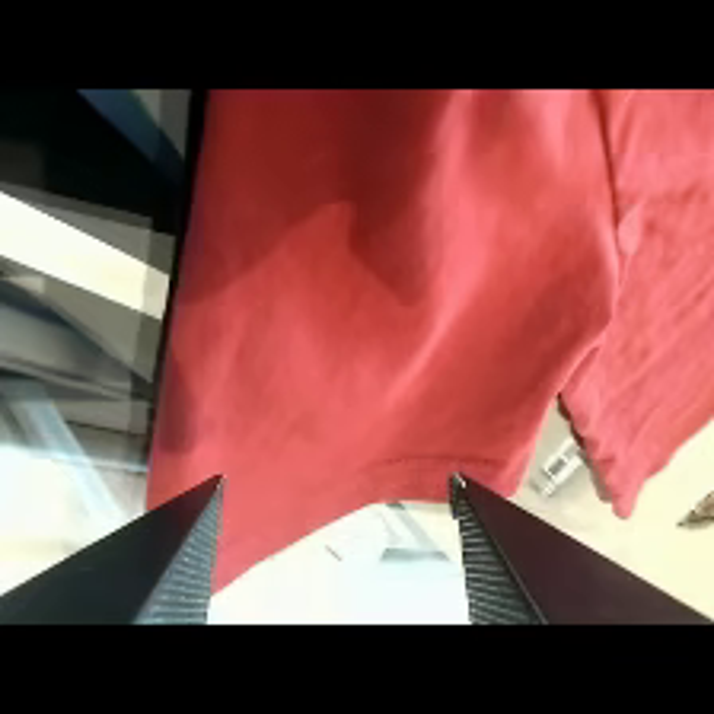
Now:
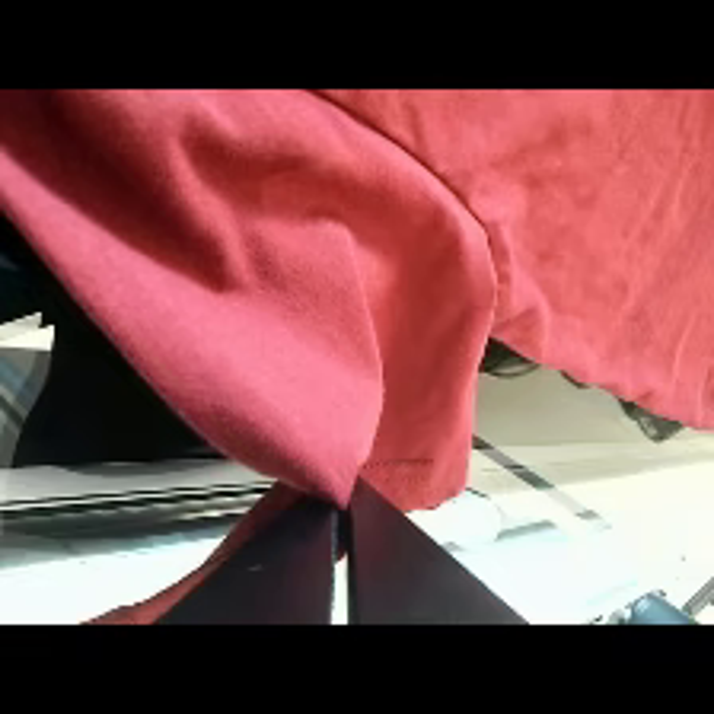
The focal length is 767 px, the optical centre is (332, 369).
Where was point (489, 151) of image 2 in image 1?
[650, 183]
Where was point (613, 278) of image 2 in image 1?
[644, 343]
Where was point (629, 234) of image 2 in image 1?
[674, 307]
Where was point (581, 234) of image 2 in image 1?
[649, 292]
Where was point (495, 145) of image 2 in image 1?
[656, 179]
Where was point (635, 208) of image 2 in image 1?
[690, 285]
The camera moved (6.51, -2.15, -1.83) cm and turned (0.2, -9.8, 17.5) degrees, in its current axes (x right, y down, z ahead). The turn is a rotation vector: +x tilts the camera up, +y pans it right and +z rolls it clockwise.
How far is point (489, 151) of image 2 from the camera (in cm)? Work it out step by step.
In image 1: (650, 183)
Lens distortion: small
Corrected for the turn = (650, 183) rotated by (-0.2, 9.8, -17.5) degrees = (735, 55)
Parallax in x = 735 - 489 = 246 px
Pixels from centre = 735 - 332 = 403 px
Depth = (focal length * move right - pixels from centre * move ahead) / parallax = (767 * 6.51 - 403 * (-1.83)) / 246 = (4993.17 - (-737.49)) / 246 = 5730.66 / 246 = 23.3 cm
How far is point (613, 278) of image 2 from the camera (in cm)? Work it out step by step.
In image 1: (644, 343)
Lens distortion: small
Corrected for the turn = (644, 343) rotated by (-0.2, 9.8, -17.5) degrees = (783, 222)
Parallax in x = 783 - 613 = 170 px
Pixels from centre = 783 - 332 = 451 px
Depth = (focal length * move right - pixels from centre * move ahead) / parallax = (767 * 6.51 - 451 * (-1.83)) / 170 = (4993.17 - (-825.33)) / 170 = 5818.5 / 170 = 34.2 cm
